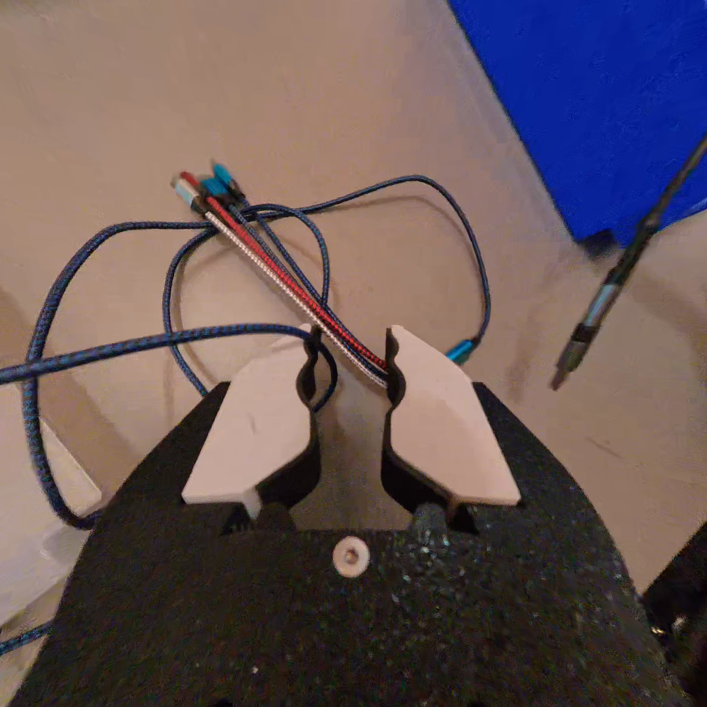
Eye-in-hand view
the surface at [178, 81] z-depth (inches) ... 7.1
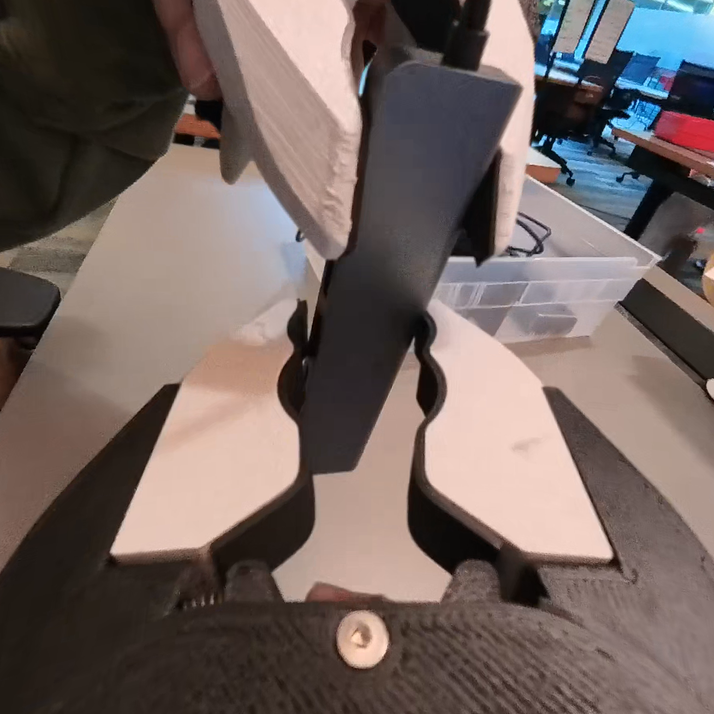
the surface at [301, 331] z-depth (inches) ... 4.7
